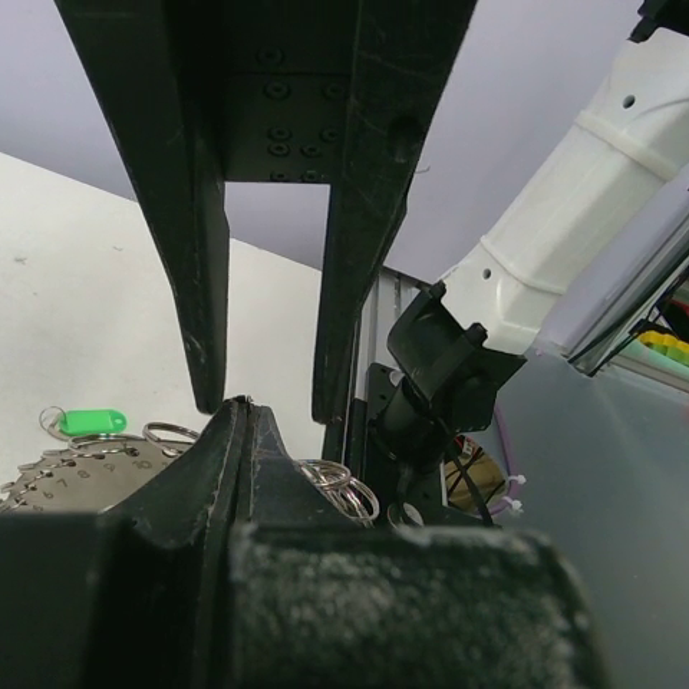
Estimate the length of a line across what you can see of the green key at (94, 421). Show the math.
Physical size ≈ 4.8 cm
Endpoints: (58, 424), (125, 420)
Size in the image = sqrt((125 - 58)^2 + (424 - 420)^2) = 67 px
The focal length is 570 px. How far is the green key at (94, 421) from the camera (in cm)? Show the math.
Depth = focal length * physical size / size in the image = 570 * 4.8 / 67 = 40.8 cm
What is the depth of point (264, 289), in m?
0.620
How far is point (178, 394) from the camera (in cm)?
46.7
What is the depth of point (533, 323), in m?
0.371
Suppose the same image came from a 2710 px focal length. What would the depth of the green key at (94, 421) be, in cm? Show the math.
Depth = focal length * physical size / size in the image = 2710 * 4.8 / 67 = 194.1 cm
